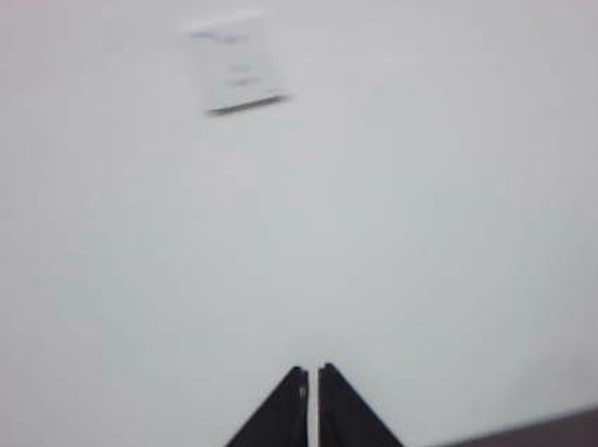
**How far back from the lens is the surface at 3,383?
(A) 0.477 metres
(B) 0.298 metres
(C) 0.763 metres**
C

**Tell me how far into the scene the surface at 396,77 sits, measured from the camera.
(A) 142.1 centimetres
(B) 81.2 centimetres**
B

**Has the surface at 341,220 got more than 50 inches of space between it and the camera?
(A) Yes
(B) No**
B

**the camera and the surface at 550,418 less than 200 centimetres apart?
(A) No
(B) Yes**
B

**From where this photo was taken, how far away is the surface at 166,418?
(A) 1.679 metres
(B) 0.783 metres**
B

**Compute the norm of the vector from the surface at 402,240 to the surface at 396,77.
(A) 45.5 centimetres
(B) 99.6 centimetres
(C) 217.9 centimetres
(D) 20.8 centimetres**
D

